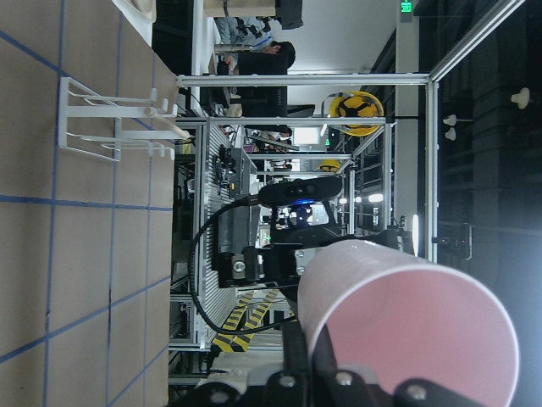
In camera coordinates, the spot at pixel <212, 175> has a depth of 209.7 cm.
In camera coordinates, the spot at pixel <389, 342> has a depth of 20.2 cm.
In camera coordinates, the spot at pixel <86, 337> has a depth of 82.7 cm.
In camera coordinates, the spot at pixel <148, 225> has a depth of 117.7 cm.
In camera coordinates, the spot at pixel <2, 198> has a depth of 58.0 cm.
